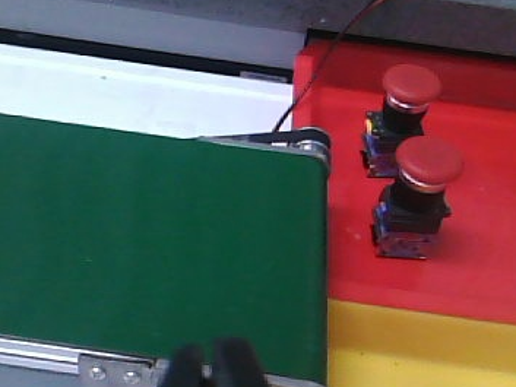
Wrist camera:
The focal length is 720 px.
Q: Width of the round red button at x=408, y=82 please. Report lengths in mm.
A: 36
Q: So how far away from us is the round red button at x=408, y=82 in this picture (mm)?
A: 465
